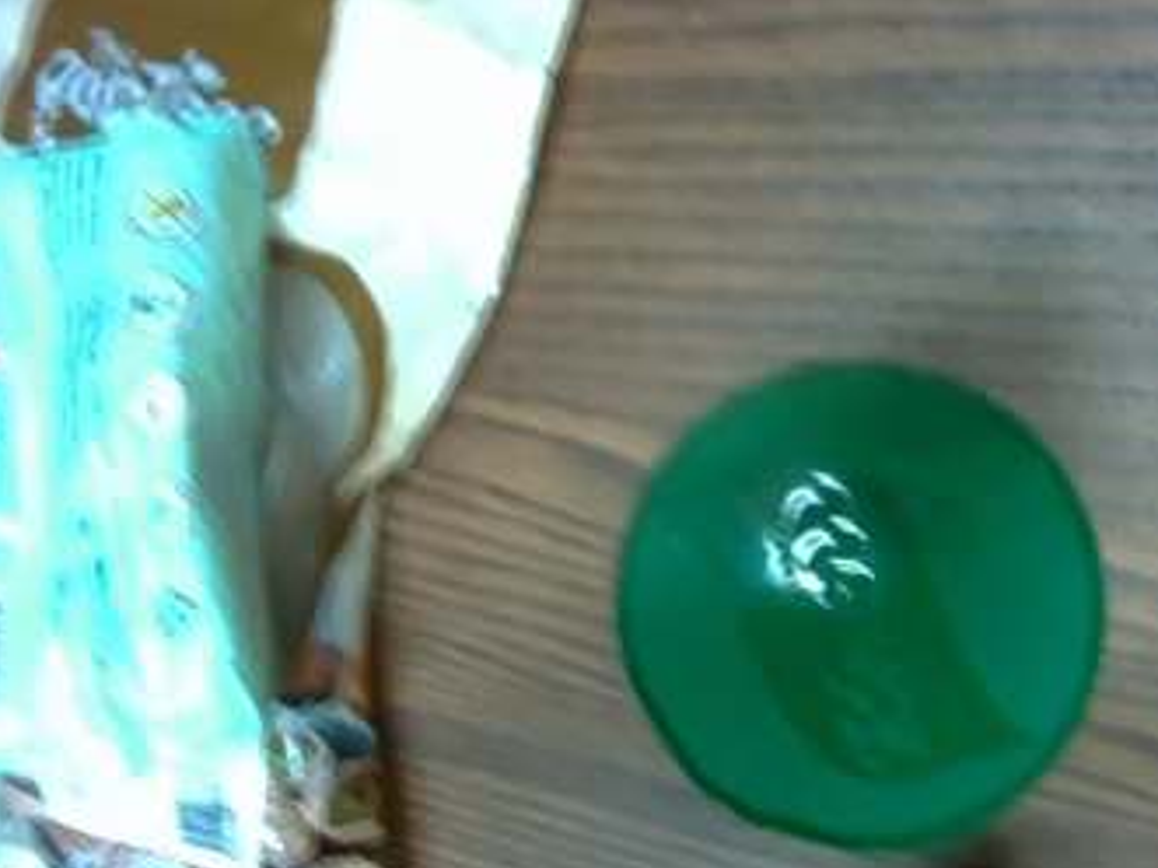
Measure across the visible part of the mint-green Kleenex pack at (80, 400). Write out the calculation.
Physical span ≈ 13.8 cm
Opposite edges: (77, 826), (83, 143)
Apparent span = sqrt((83 - 77)^2 + (826 - 143)^2) = 683 px
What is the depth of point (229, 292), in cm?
21.1
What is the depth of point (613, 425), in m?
0.240
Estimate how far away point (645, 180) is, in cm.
23.4
